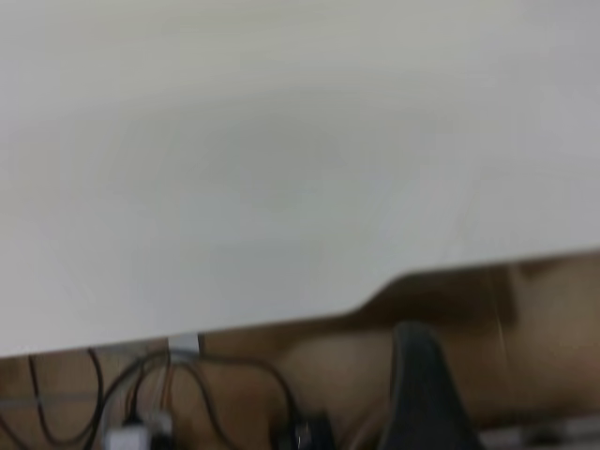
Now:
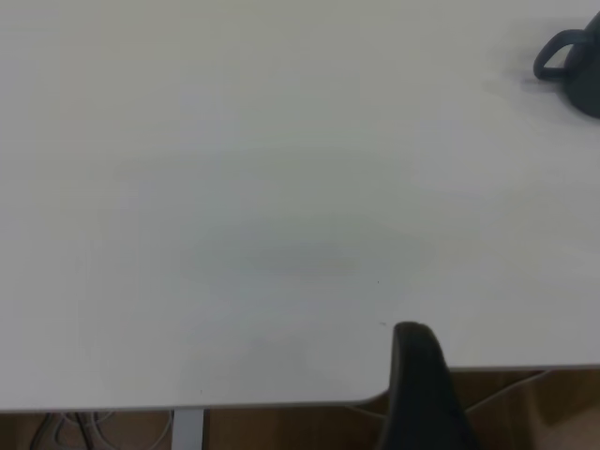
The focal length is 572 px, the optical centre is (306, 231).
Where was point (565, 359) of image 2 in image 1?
[548, 247]
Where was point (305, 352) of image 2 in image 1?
[282, 267]
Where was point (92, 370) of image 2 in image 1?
[63, 308]
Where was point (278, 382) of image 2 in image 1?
[258, 300]
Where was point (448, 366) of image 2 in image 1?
[432, 263]
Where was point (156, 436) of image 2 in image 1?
hidden
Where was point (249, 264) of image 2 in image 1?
[214, 180]
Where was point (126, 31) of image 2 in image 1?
out of view
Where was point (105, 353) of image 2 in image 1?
[73, 289]
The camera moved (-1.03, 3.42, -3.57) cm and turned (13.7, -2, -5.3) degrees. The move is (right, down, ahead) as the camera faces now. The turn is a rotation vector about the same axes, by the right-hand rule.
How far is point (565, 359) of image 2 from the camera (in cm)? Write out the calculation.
In image 1: (548, 247)
Lens distortion: small
Without the rotation = (548, 247) rotated by (-13.7, 2, 5.3) degrees = (573, 414)
Shift in y = 414 − 359 = 55 px
Pixels from centre = 414 − 231 = 183 px
Depth = (focal length × move down − pixels from centre × move ahead) ÷ shift = (572 × 3.42 − 183 × (-3.57)) ÷ 55 = (1956.24 − (-653.31)) ÷ 55 = 2609.55 ÷ 55 = 47.4 cm
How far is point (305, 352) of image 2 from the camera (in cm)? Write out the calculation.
In image 1: (282, 267)
Lens distortion: small
Without the rotation = (282, 267) rotated by (-13.7, 2, 5.3) degrees = (292, 407)
Shift in y = 407 − 352 = 55 px
Pixels from centre = 407 − 231 = 176 px
Depth = (focal length × move down − pixels from centre × move ahead) ÷ shift = (572 × 3.42 − 176 × (-3.57)) ÷ 55 = (1956.24 − (-628.32)) ÷ 55 = 2584.56 ÷ 55 = 47.0 cm
